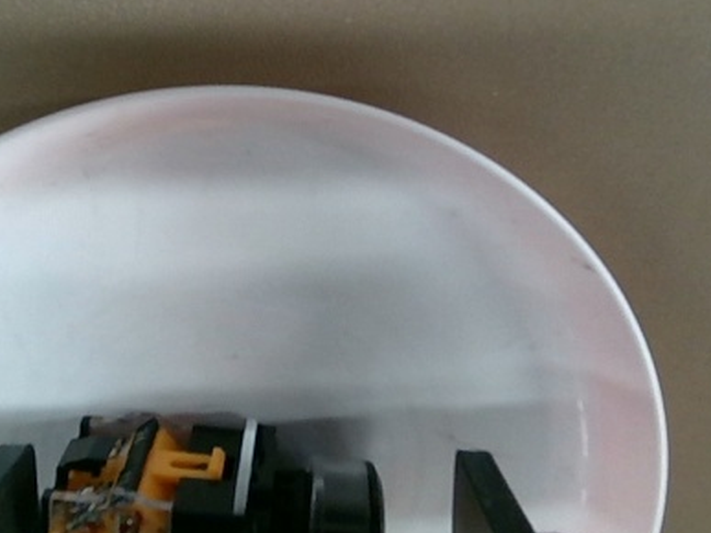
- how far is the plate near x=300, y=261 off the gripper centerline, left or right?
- Right by 1.1 centimetres
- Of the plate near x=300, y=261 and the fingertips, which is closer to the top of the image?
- The plate near x=300, y=261
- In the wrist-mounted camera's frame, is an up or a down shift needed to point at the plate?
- Up
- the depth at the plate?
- 15.0 centimetres
